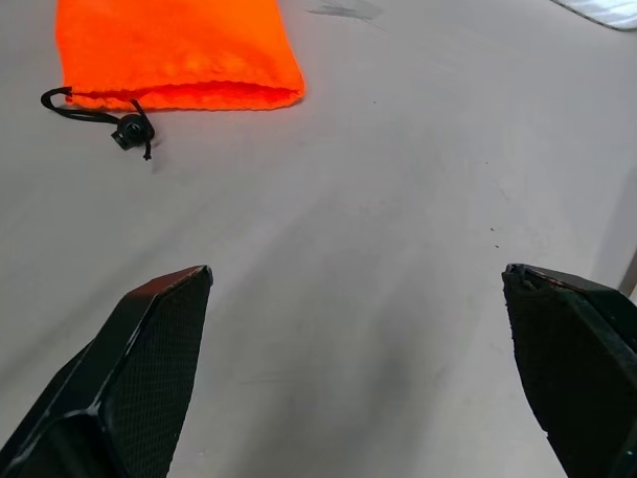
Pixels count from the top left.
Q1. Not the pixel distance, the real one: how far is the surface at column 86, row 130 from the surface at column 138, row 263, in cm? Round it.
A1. Looks like 9 cm.

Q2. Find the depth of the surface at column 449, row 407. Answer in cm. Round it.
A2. About 17 cm.

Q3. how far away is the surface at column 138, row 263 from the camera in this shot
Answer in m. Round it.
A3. Estimated at 0.19 m.

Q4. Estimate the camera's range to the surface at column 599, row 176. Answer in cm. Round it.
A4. 28 cm, roughly.

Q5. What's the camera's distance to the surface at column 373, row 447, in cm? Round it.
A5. Roughly 16 cm.

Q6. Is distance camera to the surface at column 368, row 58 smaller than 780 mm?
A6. Yes.

